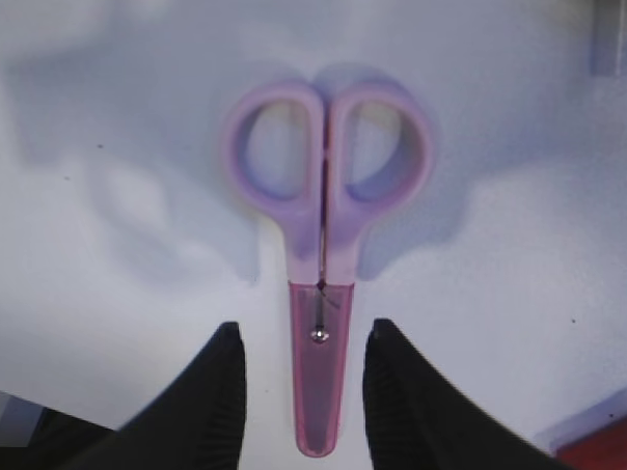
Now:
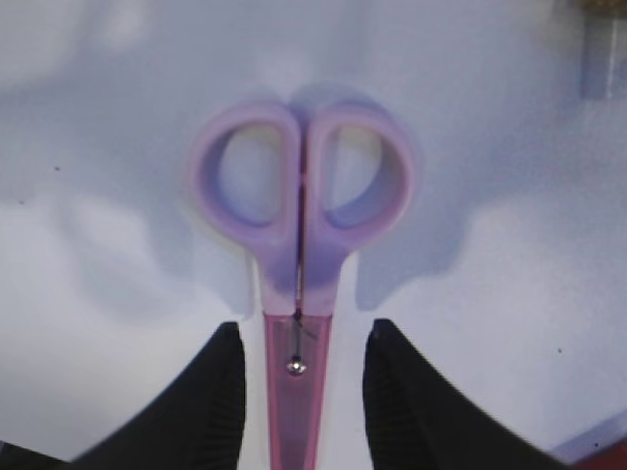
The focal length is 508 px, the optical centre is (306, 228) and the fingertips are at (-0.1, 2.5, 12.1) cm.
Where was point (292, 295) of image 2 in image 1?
[316, 266]
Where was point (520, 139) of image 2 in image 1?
[532, 115]
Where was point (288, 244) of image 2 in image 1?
[312, 216]
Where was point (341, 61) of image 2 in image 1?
[362, 42]
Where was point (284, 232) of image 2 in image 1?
[309, 205]
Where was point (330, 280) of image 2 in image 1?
[351, 251]
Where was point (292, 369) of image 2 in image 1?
[315, 338]
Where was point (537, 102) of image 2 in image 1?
[548, 79]
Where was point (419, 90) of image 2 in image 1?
[436, 69]
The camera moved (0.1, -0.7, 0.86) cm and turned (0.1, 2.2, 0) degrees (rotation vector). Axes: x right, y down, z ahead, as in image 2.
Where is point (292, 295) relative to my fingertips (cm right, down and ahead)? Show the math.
Match in image 1: (316, 266)
Lens distortion: small
Corrected for the turn = (316, 266) rotated by (-0.1, -2.2, 0) degrees = (296, 267)
Disparity in y = 267 - 295 = -28 px
Pixels from centre = 267 - 228 = 39 px
Depth = (focal length * move down - pixels from centre * move ahead) / disparity = (508 * (-0.7) - 39 * 0.86) / (-28) = (-355.6 - 33.54) / (-28) = -389.14 / (-28) = 13.9 cm
Right of the camera = (x - centre x) * depth / focal length = (292 - 306) * 13.9 / 508 = -0.4 cm
Down from the camera = (y - centre y) * depth / focal length = (295 - 228) * 13.9 / 508 = 1.8 cm
From the fingertips = (right, down, depth) - fingertips = (-0.4, 1.8, 13.9) - (-0.1, 2.5, 12.1) = (-0.3, -0.7, 1.8) cm
Would the fingertips close on that exact spot? no
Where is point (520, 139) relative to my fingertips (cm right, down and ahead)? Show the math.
Match in image 1: (532, 115)
Lens distortion: small
Corrected for the turn = (532, 115) rotated by (-0.1, -2.2, 0) degrees = (509, 118)
Disparity in y = 118 - 139 = -21 px
Pixels from centre = 118 - 228 = -110 px
Depth = (focal length * move down - pixels from centre * move ahead) / disparity = (508 * (-0.7) - (-110) * 0.86) / (-21) = (-355.6 - (-94.6)) / (-21) = -261 / (-21) = 12.4 cm
Right of the camera = (x - centre x) * depth / focal length = (520 - 306) * 12.4 / 508 = 5.2 cm
Down from the camera = (y - centre y) * depth / focal length = (139 - 228) * 12.4 / 508 = -2.2 cm
From the fingertips = (right, down, depth) - fingertips = (5.2, -2.2, 12.4) - (-0.1, 2.5, 12.1) = (5.3, -4.7, 0.3) cm
Would the fingertips close on that exact spot? no
